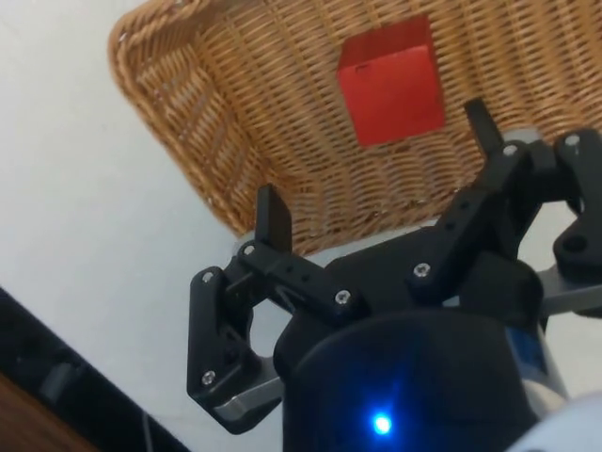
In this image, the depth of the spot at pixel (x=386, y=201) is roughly 394 millimetres.
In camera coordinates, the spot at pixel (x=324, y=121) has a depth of 396 millimetres.
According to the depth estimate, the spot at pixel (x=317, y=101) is 387 millimetres from the camera.
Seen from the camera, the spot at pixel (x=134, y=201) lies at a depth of 483 millimetres.
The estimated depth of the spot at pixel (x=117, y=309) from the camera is 579 millimetres.
